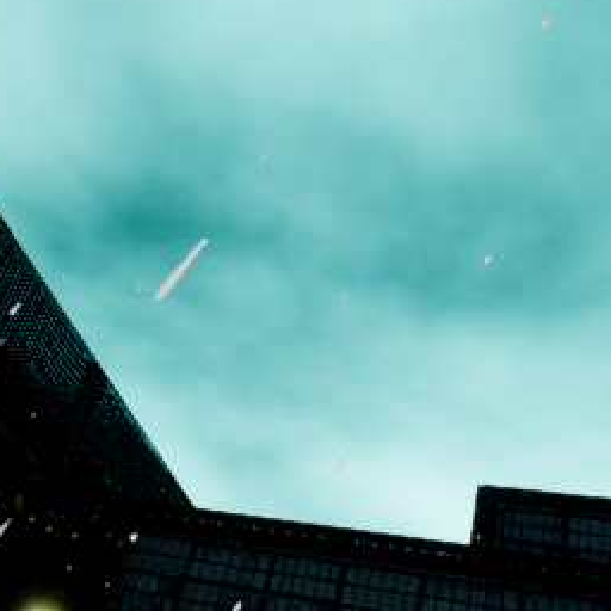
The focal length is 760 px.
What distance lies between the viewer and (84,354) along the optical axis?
77.7 feet

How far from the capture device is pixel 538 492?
49.8ft

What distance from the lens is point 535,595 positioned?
11101 millimetres

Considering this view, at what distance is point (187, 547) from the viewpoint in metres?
12.5

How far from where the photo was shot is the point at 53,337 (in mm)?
22056

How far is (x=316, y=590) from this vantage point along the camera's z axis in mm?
11647

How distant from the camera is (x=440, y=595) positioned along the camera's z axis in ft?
37.1
